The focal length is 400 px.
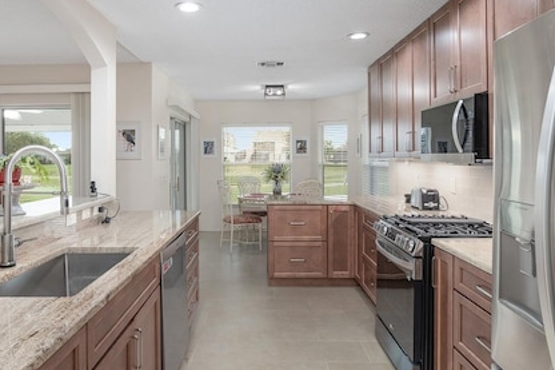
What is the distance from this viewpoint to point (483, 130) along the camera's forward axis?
2314 millimetres

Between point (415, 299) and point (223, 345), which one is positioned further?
point (223, 345)

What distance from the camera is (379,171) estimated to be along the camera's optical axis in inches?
218

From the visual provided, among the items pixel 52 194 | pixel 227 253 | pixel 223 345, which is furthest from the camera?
pixel 227 253

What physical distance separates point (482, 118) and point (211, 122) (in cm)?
551

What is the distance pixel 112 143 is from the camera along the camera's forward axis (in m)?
2.96

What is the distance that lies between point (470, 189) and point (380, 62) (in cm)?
176

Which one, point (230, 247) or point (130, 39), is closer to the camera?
point (130, 39)

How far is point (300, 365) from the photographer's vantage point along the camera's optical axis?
273cm

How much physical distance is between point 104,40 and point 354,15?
1.86 meters

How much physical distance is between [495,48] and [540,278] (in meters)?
0.77

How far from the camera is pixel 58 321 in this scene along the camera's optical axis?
1.13m

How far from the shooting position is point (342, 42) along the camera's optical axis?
366 cm

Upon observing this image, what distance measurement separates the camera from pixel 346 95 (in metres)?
6.76

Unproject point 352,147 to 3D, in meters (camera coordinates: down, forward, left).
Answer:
(-0.64, 6.73, -1.24)

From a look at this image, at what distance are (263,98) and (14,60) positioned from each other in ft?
12.4

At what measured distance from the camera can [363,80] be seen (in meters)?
5.56

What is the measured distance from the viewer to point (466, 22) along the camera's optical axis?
8.26 ft

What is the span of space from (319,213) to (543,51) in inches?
126

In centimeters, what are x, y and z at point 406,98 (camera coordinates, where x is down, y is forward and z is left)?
(-77, 358, -113)

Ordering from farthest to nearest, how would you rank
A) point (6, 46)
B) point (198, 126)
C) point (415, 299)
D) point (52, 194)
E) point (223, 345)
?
point (198, 126) > point (52, 194) > point (6, 46) > point (223, 345) > point (415, 299)

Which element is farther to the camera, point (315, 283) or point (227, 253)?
point (227, 253)

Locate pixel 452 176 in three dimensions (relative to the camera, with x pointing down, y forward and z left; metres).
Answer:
(-0.08, 3.43, -1.44)
